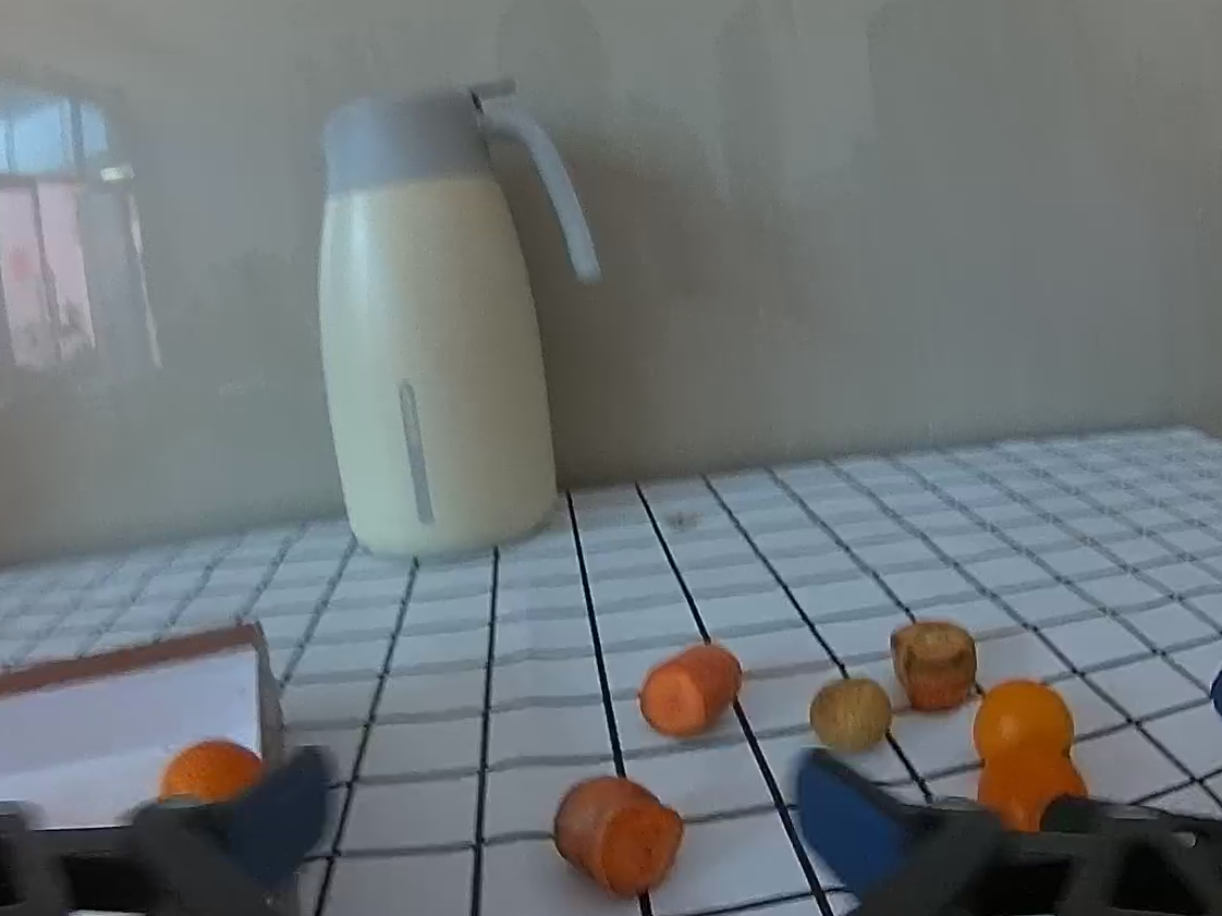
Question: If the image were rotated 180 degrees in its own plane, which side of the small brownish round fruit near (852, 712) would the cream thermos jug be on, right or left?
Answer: right

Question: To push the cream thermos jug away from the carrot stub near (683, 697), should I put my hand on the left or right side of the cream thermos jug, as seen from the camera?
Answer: right

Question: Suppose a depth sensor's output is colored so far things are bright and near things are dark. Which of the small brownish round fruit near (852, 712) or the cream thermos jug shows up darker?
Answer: the small brownish round fruit

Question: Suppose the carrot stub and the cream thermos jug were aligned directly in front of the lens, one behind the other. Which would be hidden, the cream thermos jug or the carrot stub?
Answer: the cream thermos jug

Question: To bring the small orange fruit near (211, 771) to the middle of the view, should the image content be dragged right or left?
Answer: right

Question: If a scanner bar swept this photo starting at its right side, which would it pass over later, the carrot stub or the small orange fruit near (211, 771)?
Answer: the small orange fruit

